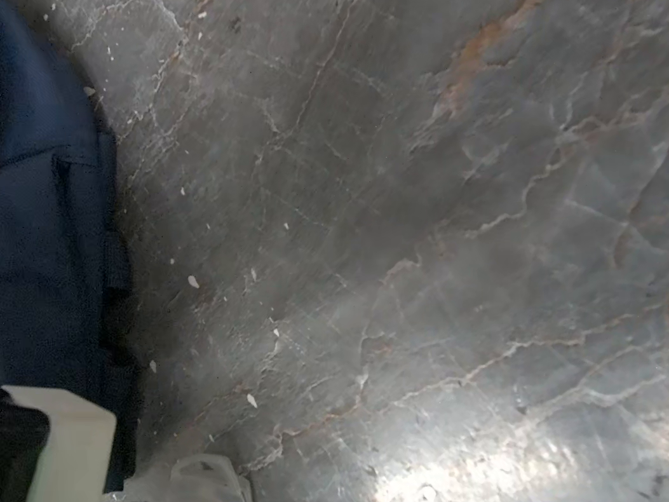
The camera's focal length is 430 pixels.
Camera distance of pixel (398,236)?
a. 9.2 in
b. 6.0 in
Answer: b. 6.0 in
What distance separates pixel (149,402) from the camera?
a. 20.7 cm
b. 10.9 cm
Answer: a. 20.7 cm
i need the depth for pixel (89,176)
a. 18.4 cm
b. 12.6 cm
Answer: a. 18.4 cm
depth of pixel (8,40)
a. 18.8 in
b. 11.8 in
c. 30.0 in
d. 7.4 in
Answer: d. 7.4 in
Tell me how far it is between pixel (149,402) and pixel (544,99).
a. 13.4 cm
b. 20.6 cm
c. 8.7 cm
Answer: b. 20.6 cm
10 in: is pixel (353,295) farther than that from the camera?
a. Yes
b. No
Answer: b. No
